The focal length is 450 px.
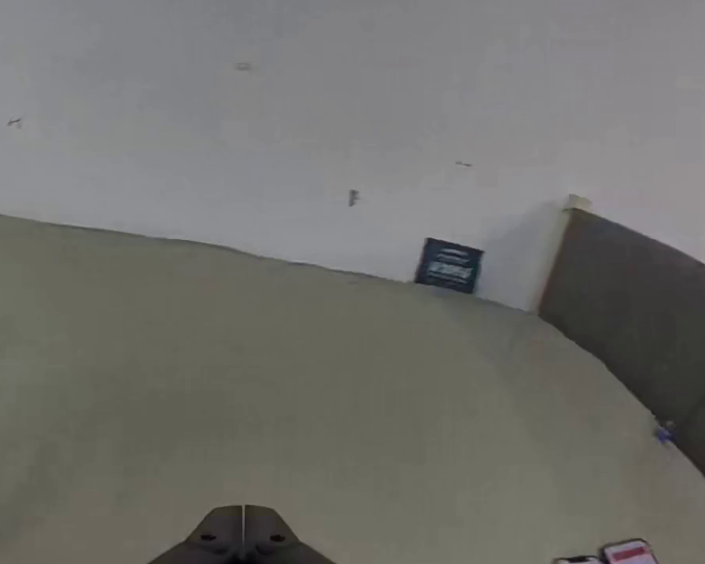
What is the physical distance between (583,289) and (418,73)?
25.98 inches

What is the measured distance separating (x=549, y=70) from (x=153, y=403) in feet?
4.088

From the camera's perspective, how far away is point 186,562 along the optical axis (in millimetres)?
73

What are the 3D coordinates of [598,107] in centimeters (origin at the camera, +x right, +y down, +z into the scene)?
(73.8, -50.4, 114.9)

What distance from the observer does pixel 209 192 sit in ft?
3.613

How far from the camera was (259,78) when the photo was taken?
1.029 metres

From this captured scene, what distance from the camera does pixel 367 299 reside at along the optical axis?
969mm

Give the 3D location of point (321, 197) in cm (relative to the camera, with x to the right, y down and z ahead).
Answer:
(-7.6, -21.9, 114.5)

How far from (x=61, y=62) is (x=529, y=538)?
138.4 cm

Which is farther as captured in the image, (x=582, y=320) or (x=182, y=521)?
(x=582, y=320)

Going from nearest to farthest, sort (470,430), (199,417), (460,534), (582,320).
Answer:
(460,534)
(199,417)
(470,430)
(582,320)

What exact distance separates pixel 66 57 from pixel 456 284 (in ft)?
4.075

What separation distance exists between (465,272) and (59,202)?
1159 mm

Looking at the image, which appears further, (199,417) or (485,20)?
(485,20)

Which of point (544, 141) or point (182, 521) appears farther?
point (544, 141)

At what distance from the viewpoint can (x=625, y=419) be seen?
660mm

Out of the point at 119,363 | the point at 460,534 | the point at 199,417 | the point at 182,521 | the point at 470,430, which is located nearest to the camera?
the point at 182,521

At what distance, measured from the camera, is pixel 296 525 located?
1.170 feet

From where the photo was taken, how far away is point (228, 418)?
468mm

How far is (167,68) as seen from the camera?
986 millimetres

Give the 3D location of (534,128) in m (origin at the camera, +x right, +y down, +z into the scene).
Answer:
(0.515, -0.418, 1.151)

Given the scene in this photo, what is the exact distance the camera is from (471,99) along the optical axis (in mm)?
1109

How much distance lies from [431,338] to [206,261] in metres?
0.512
